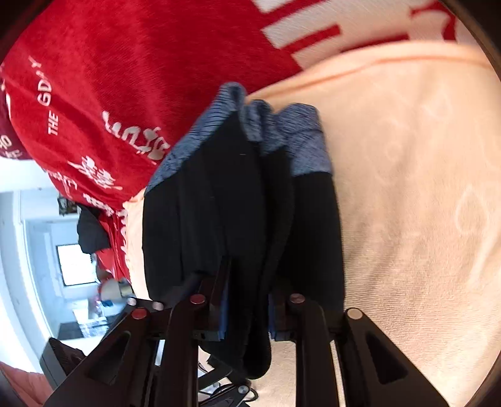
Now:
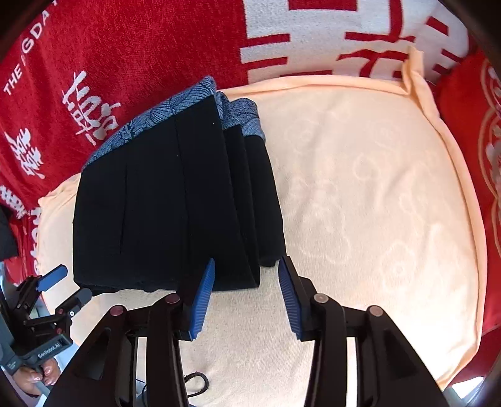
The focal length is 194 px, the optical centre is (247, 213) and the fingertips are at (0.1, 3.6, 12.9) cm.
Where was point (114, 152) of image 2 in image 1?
[165, 182]
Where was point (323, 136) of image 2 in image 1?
[418, 151]
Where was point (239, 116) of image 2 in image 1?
[286, 135]
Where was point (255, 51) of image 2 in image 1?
[287, 27]
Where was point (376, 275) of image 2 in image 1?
[437, 361]
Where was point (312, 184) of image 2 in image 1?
[397, 238]
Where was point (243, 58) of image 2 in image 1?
[275, 41]
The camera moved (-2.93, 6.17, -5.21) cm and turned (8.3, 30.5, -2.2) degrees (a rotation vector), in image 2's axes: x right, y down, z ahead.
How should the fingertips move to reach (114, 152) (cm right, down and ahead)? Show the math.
Match in image 1: (165, 182)
Lens distortion: too large to triangulate
Depth by eye ≈ 19.5 cm
Right of the camera ≈ -17.0 cm
Down from the camera ≈ -7.7 cm
From the fingertips = (right, down, depth) - fingertips = (-17.0, -7.7, 19.5) - (0.1, 3.6, 12.9) = (-17.1, -11.3, 6.6) cm
Would the fingertips close on that exact spot? no
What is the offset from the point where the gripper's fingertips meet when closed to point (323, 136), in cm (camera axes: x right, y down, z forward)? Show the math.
Match in image 1: (418, 151)
Lens distortion: significant, but it mostly cancels in the depth
With the camera's turn undone = (418, 151) rotated by (-8.3, -30.5, 2.2) degrees = (283, 195)
Disparity in y = 195 - 136 = 59 px
Pixels from centre = 195 - 213 = -18 px
Depth = (focal length × move down - pixels from centre × move ahead) / disparity = (194 × 6.17 - (-18) × (-5.21)) / 59 = (1196.98 - 93.78) / 59 = 1103.2 / 59 = 18.7 cm
Right of the camera ≈ 8.3 cm
Down from the camera ≈ -8.4 cm
From the fingertips = (right, down, depth) - fingertips = (8.3, -8.4, 18.7) - (0.1, 3.6, 12.9) = (8.2, -12.0, 5.8) cm
Would the fingertips close on that exact spot? no
